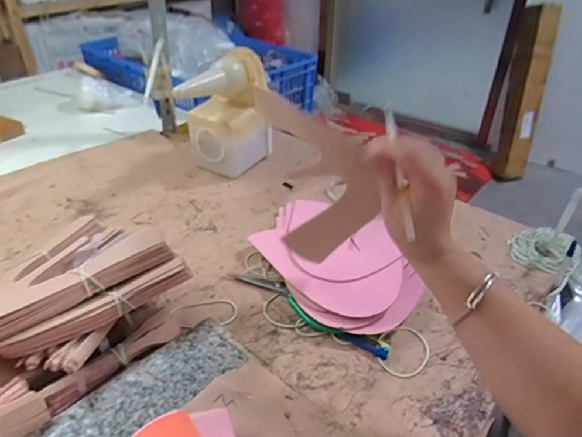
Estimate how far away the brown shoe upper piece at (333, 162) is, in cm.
50.1
